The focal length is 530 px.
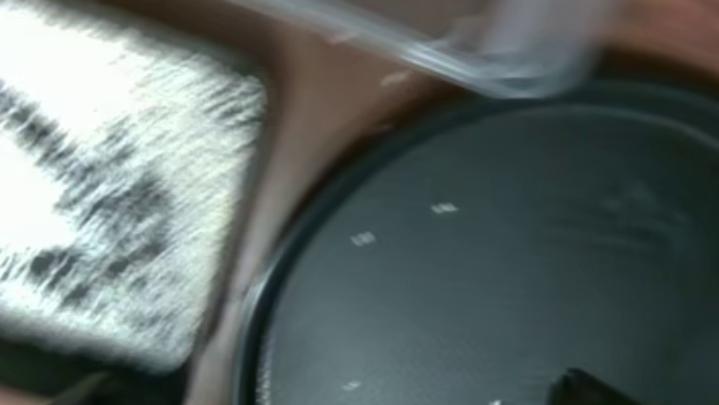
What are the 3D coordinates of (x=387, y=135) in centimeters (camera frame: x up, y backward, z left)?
(3.4, -26.7, -1.4)

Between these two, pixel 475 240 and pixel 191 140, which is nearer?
pixel 191 140

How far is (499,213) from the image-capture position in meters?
0.280

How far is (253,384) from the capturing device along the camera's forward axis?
0.287 meters

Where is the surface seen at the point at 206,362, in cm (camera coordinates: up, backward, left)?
(-9.0, -29.1, 8.7)

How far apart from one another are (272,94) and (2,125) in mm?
135

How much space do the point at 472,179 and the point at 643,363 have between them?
5.96 inches

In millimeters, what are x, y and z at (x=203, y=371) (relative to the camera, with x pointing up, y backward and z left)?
(-96, -293, 89)

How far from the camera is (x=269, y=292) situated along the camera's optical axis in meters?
0.276

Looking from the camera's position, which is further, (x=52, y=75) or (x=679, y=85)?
(x=679, y=85)

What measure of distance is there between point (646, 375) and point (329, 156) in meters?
0.222

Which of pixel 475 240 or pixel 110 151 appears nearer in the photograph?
pixel 110 151

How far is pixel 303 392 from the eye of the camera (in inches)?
11.58

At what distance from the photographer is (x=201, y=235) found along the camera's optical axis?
271mm

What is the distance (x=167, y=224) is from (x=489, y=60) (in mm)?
183

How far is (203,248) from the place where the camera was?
27.3 centimetres

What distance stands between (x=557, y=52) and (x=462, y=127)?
60 millimetres

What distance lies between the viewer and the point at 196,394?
0.295m

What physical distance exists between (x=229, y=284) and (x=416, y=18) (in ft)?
0.545

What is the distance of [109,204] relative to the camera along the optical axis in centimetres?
26.5

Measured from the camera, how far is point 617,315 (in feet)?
0.976
